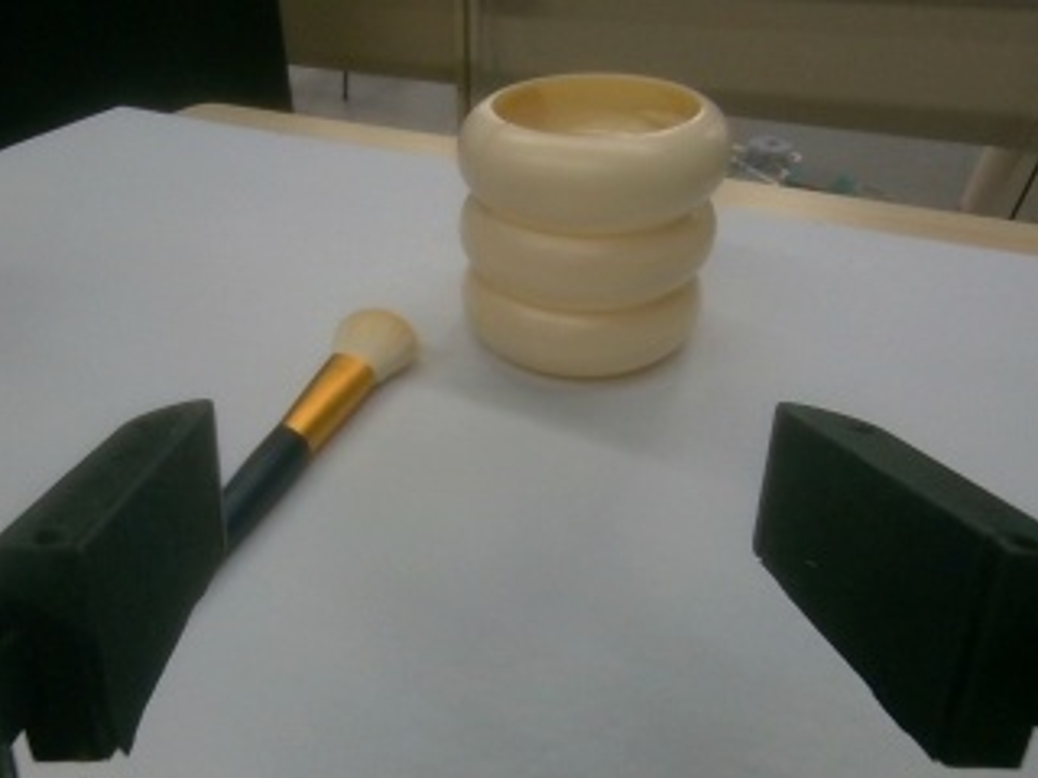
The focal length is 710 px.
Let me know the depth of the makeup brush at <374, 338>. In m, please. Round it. 0.29 m
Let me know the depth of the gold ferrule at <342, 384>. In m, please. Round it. 0.27 m
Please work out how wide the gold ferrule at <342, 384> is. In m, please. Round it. 0.02 m
